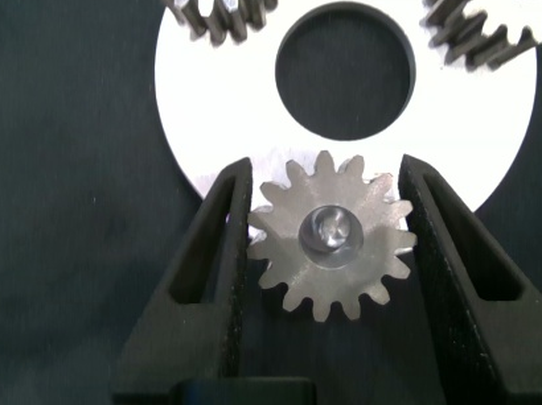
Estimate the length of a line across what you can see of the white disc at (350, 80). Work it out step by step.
Physical span ≈ 13.6 cm
Endpoints: (156, 79), (535, 82)
Span in the image = √((535 - 156)² + (82 - 79)²) = 379 px
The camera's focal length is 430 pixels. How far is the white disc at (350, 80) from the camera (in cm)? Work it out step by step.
Distance = focal length × physical span / span in the image = 430 × 13.6 / 379 = 15.4 cm
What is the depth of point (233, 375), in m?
0.076
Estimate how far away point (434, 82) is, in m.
0.153
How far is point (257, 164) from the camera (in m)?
0.155
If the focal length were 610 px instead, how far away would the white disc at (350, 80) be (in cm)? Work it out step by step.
Distance = focal length × physical span / span in the image = 610 × 13.6 / 379 = 21.9 cm
